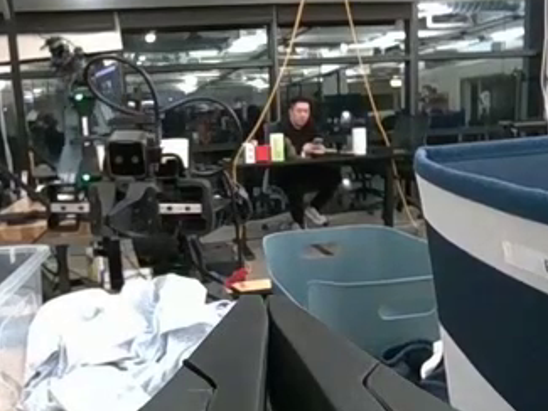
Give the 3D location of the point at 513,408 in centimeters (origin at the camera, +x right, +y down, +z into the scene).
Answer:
(11.1, 9.5, 26.2)

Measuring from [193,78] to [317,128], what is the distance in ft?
4.006

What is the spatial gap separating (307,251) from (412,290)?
0.872ft

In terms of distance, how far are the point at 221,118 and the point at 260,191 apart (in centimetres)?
71.8

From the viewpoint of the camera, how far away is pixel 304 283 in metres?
0.791

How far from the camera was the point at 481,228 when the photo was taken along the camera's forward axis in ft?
0.799

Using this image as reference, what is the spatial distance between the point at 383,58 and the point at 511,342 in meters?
5.078

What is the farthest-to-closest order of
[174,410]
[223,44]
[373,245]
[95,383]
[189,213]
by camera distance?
1. [223,44]
2. [373,245]
3. [189,213]
4. [95,383]
5. [174,410]

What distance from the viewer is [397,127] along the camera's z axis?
5045mm

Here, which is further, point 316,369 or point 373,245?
point 373,245

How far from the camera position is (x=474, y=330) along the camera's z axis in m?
0.286

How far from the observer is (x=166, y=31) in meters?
5.027

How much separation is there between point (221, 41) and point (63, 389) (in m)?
4.845

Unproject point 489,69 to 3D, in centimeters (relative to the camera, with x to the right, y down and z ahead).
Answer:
(186.8, -117.9, 502.2)

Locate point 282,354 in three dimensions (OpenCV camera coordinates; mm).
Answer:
(1, 23, 85)

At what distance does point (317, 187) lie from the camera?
16.367 ft

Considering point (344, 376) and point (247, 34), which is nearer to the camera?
point (344, 376)

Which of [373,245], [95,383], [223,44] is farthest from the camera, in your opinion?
[223,44]

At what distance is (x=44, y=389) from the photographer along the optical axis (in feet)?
1.684

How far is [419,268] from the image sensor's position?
71.4 cm

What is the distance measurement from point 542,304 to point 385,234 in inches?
22.93

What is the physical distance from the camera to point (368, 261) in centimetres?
80.6

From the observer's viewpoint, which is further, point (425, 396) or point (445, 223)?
point (445, 223)
